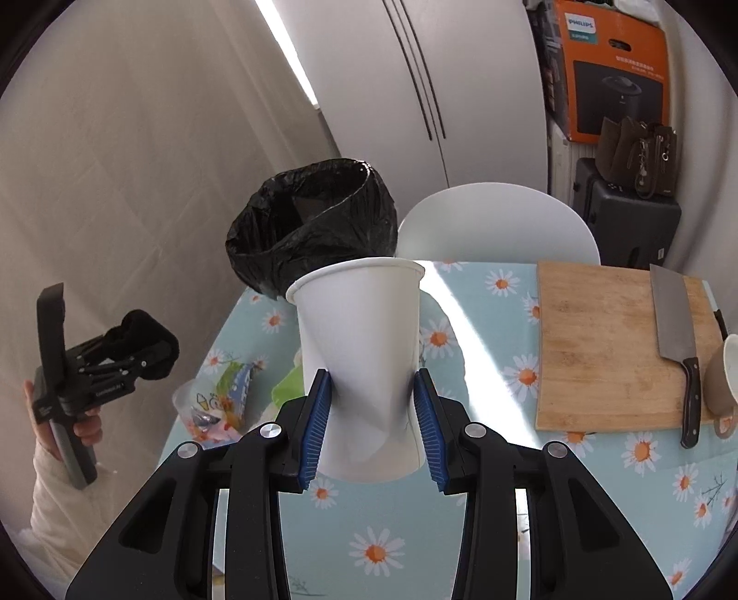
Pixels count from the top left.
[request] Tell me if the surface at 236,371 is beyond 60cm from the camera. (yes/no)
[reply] No.
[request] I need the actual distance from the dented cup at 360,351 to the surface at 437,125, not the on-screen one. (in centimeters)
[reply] About 125.8cm.
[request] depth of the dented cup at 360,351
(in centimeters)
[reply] About 10.3cm.
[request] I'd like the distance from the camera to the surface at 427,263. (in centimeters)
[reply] About 47.4cm.
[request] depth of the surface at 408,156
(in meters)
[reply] About 1.196m.
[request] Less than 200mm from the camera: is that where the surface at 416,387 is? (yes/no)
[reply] Yes.
